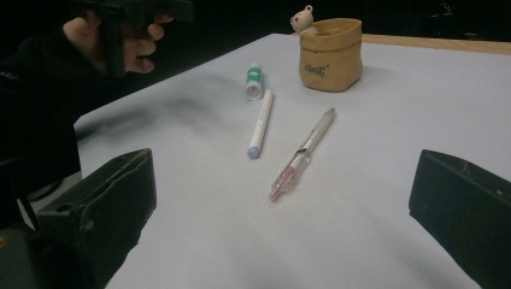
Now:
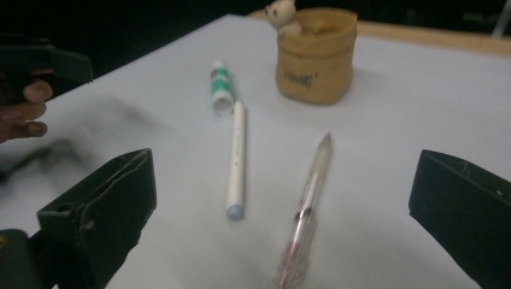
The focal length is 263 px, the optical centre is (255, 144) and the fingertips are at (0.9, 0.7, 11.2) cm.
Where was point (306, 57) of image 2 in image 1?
[320, 51]
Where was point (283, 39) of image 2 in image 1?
[303, 39]
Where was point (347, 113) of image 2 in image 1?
[355, 99]
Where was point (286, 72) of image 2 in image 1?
[306, 66]
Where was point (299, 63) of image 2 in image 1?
[315, 57]
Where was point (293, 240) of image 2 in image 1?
[290, 165]
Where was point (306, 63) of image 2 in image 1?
[320, 56]
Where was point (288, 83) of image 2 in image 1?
[308, 75]
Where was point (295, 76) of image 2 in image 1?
[312, 68]
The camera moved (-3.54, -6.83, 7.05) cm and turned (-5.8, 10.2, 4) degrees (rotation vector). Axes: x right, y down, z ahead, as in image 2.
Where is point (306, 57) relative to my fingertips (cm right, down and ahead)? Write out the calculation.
Match in image 1: (320, 51)
Lens distortion: small
Without the rotation = (320, 51) rotated by (5.8, -10.2, -4) degrees = (266, 20)
Disparity in x = 266 - 306 = -40 px
Pixels from centre = 266 - 255 = 11 px
Depth = (focal length × move right - pixels from centre × move ahead) / disparity = (263 × (-3.54) - 11 × 7.05) / (-40) = (-931.02 - 77.55) / (-40) = -1008.57 / (-40) = 25.2 cm
Right of the camera = (x - centre x) × depth / focal length = (306 - 255) × 25.2 / 263 = 4.9 cm
Down from the camera = (y - centre y) × depth / focal length = (57 - 144) × 25.2 / 263 = -8.3 cm
From the fingertips = (right, down, depth) - fingertips = (4.9, -8.3, 25.2) - (0.9, 0.7, 11.2) = (4.0, -9.0, 14.0) cm
Between the fingers? no
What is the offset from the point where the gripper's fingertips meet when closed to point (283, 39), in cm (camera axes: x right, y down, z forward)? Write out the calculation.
Match in image 1: (303, 39)
Lens distortion: small
Without the rotation = (303, 39) rotated by (5.8, -10.2, -4) degrees = (248, 7)
Disparity in x = 248 - 283 = -35 px
Pixels from centre = 248 - 255 = -7 px
Depth = (focal length × move right - pixels from centre × move ahead) / disparity = (263 × (-3.54) - (-7) × 7.05) / (-35) = (-931.02 - (-49.35)) / (-35) = -881.67 / (-35) = 25.2 cm
Right of the camera = (x - centre x) × depth / focal length = (283 - 255) × 25.2 / 263 = 2.7 cm
Down from the camera = (y - centre y) × depth / focal length = (39 - 144) × 25.2 / 263 = -10.1 cm
From the fingertips = (right, down, depth) - fingertips = (2.7, -10.1, 25.2) - (0.9, 0.7, 11.2) = (1.8, -10.8, 14.0) cm
Between the fingers? no
